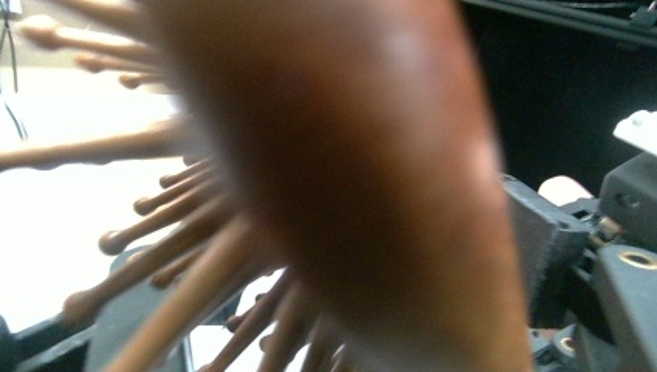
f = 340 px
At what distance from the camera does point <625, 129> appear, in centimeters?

Roughly 12.8 centimeters from the viewpoint.

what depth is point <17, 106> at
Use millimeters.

It's roughly 1189 millimeters from the lens.

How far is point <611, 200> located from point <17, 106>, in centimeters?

Approximately 163.9 centimeters.

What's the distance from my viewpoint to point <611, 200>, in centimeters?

That's 13.8 centimeters.

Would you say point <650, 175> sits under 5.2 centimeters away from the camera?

No.

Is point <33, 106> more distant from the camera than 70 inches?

No.

